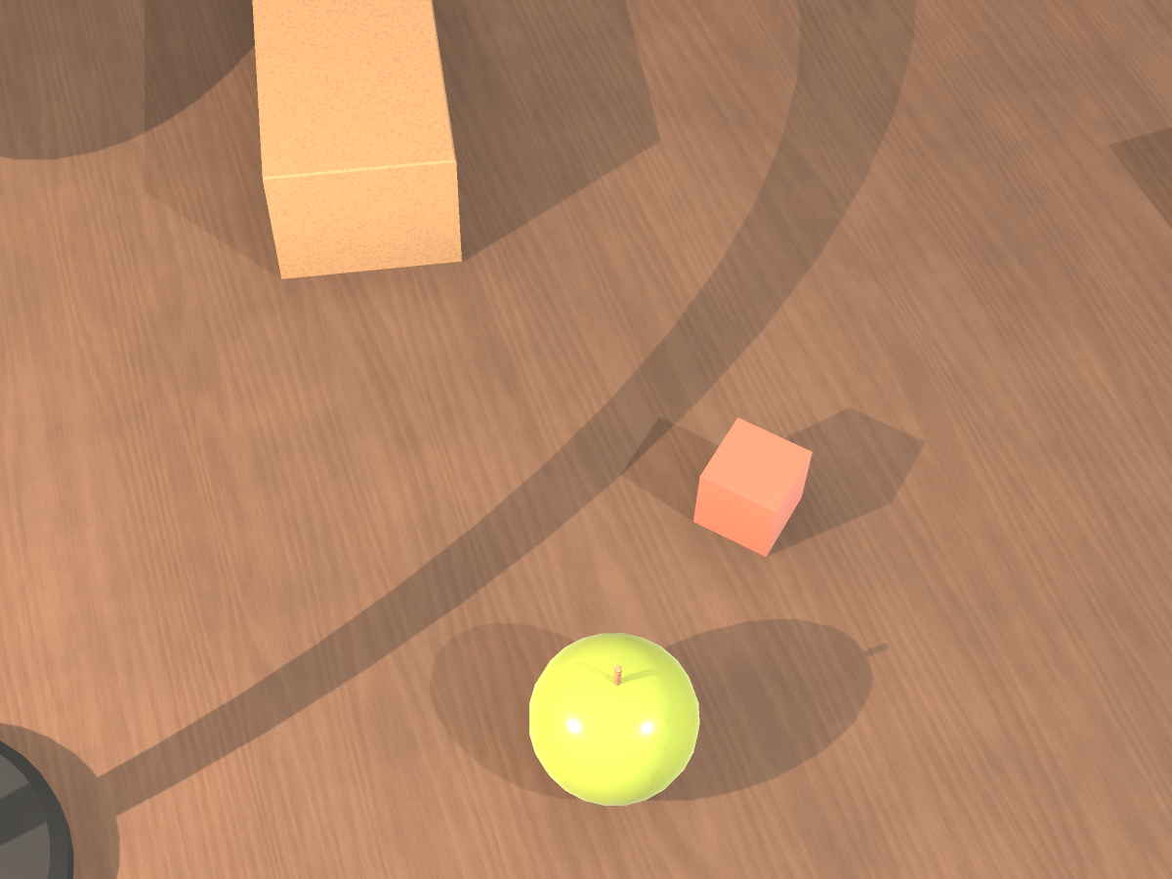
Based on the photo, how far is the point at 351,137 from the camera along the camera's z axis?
69.3 centimetres

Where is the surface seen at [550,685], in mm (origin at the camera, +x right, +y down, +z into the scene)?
(-12, 84, 568)

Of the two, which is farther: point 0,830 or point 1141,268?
point 1141,268

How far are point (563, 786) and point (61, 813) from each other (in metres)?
0.174

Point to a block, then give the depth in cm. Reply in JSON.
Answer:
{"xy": [751, 486], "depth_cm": 63.4}

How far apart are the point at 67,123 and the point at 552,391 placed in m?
0.278

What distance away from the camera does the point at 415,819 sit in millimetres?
588

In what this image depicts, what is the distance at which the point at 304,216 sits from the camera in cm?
70.0

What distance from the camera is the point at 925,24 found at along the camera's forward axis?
33.02 inches

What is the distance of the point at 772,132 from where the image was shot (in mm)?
791

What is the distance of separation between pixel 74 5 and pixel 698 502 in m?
0.428

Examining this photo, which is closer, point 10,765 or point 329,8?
point 10,765

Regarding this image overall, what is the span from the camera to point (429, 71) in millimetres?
717

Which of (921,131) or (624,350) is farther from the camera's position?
(921,131)

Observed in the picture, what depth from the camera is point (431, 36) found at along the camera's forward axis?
73.0 centimetres

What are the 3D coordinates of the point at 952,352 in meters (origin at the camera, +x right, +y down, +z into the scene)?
(0.159, -0.038, 0.717)

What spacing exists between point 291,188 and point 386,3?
11.3 cm

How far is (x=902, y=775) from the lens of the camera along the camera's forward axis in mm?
602
